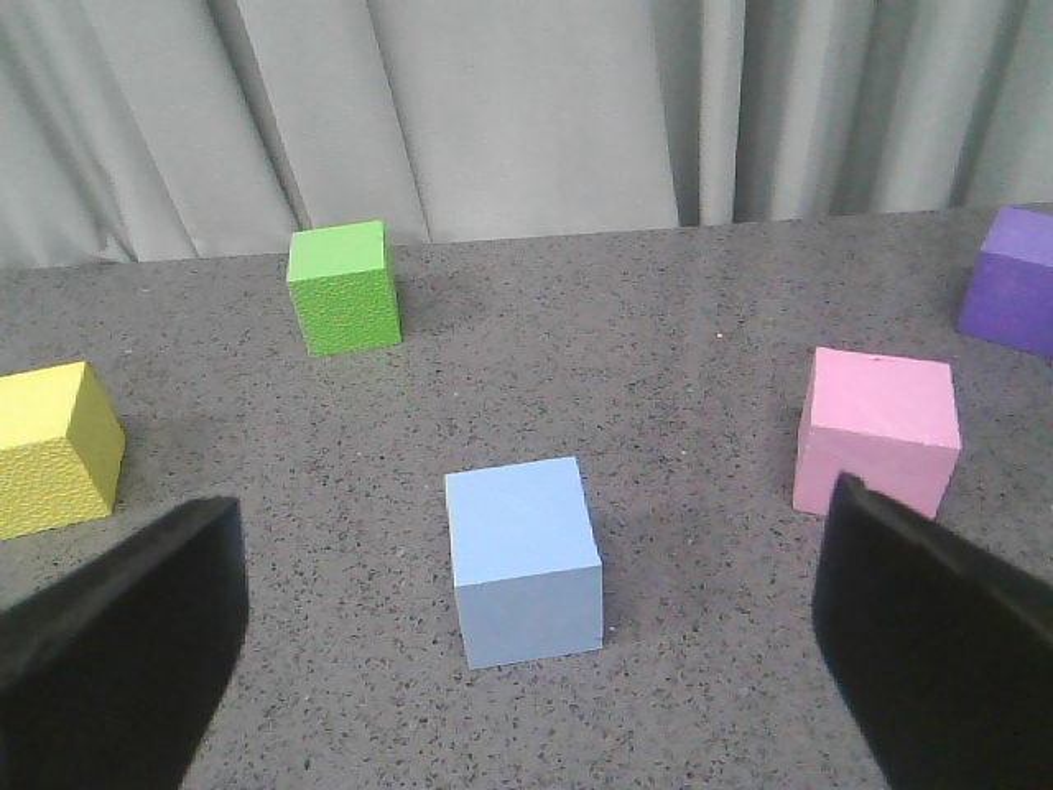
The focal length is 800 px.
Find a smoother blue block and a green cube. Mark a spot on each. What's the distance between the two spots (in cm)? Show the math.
Smoother blue block: at (528, 571), depth: about 31.5 cm
Green cube: at (341, 283), depth: about 49.9 cm
Gap in the image plane: about 17.3 cm
Depth gap = 49.9 - 31.5 = 18.4 cm
Distance = sqrt(gap in the image plane^2 + depth gap^2) = sqrt(17.3^2 + 18.4^2) = 25.3 cm
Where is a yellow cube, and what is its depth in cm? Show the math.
Position in the image: (60, 428)
Opposite edges: (62, 366), (62, 524)
Size in pixels = 524 - 366 = 158 px
Actual size: about 8.3 cm
Distance = focal length * actual size / size in pixels = 800 * 8.3 / 158 = 42.0 cm
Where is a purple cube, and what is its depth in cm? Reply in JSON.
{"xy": [1007, 308], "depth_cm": 47.8}
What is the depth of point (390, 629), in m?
0.369
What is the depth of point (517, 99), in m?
0.574
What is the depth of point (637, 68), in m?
0.556
